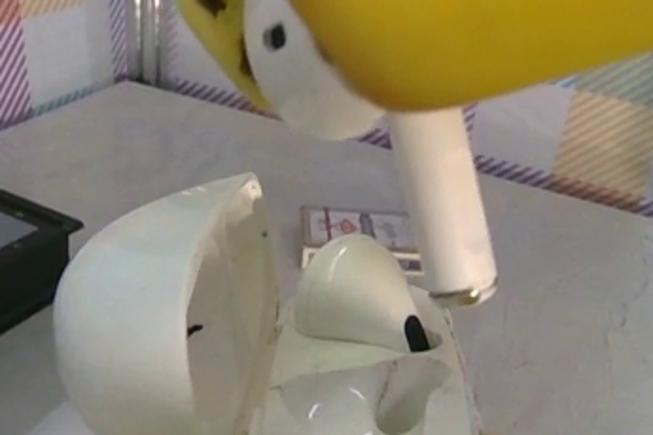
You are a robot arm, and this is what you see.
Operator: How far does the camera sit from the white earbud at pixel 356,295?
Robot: 7.8 cm
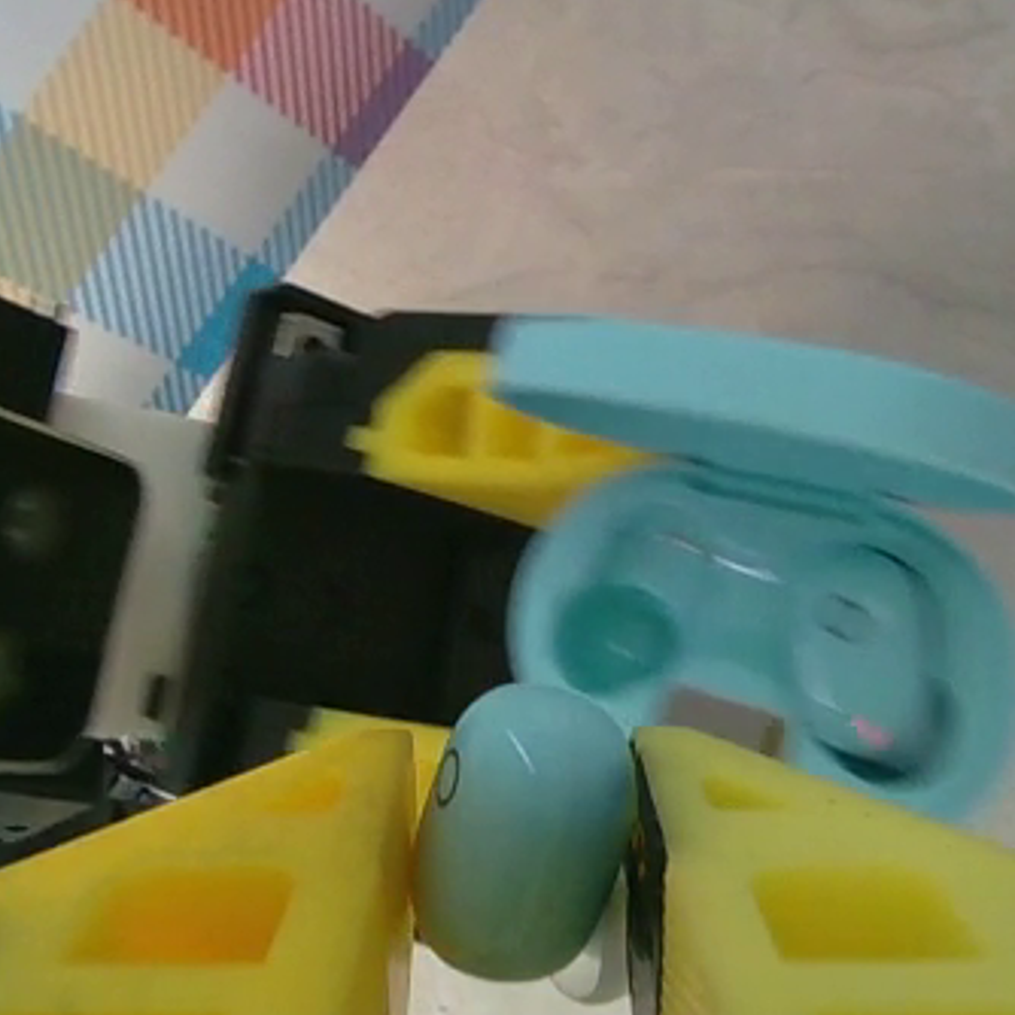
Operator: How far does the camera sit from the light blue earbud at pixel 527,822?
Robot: 8.2 cm
